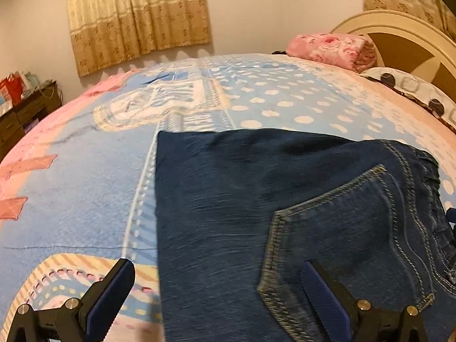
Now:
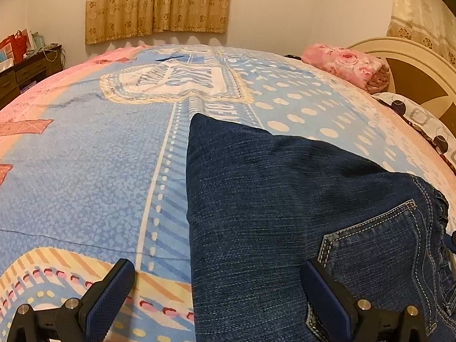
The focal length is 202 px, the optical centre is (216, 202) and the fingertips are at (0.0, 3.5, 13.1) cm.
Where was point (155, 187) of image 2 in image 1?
[138, 196]
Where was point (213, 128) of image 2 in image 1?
[171, 140]
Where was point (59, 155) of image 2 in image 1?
[64, 183]
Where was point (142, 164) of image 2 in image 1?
[129, 180]
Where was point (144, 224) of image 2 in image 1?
[129, 225]
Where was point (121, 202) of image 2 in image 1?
[113, 211]
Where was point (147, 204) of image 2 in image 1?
[131, 210]
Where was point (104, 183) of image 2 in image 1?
[100, 199]
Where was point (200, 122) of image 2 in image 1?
[162, 137]
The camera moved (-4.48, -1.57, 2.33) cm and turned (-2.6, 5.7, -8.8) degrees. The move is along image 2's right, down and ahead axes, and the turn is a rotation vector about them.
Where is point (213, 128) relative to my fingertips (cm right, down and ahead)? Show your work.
Same point in image 1: (171, 140)
Lens distortion: small
With the camera's turn undone = (171, 140) rotated by (2.6, -5.7, 8.8) degrees = (160, 120)
Shift in x = 160 - 213 = -53 px
Pixels from centre = 160 - 216 = -56 px
Depth = (focal length · move right - pixels from centre · move ahead) / shift = (202 · (-4.48) - (-56) · 2.33) / (-53) = (-904.96 - (-130.48)) / (-53) = -774.48 / (-53) = 14.6 cm
Right of the camera ≈ -0.2 cm
Down from the camera ≈ -5.6 cm
From the fingertips = (right, down, depth) - fingertips = (-0.2, -5.6, 14.6) - (0.0, 3.5, 13.1) = (-0.2, -9.1, 1.5) cm
If I closed now, would that point be between the fingertips? no
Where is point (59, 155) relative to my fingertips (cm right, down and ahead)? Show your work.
Same point in image 1: (64, 183)
Lens distortion: too large to triangulate
Depth by eye ≈ 17.7 cm
Right of the camera ≈ -18.1 cm
Down from the camera ≈ -5.5 cm
From the fingertips = (right, down, depth) - fingertips = (-18.1, -5.5, 17.7) - (0.0, 3.5, 13.1) = (-18.1, -9.0, 4.6) cm
If I closed now, would that point be between the fingertips? no
